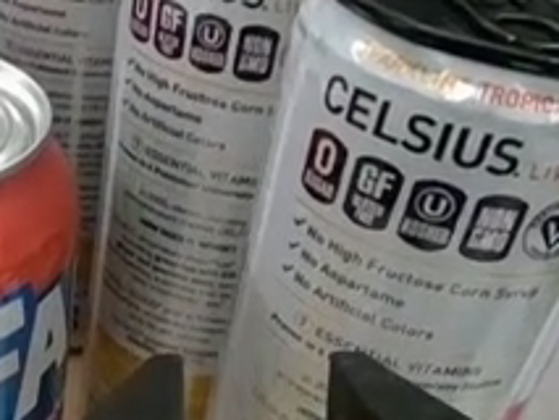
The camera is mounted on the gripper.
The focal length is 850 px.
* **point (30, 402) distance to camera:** 149 mm
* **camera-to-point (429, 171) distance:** 122 mm
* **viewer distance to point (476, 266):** 130 mm
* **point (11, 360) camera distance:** 140 mm
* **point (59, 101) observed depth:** 215 mm
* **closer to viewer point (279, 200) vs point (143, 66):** point (279, 200)
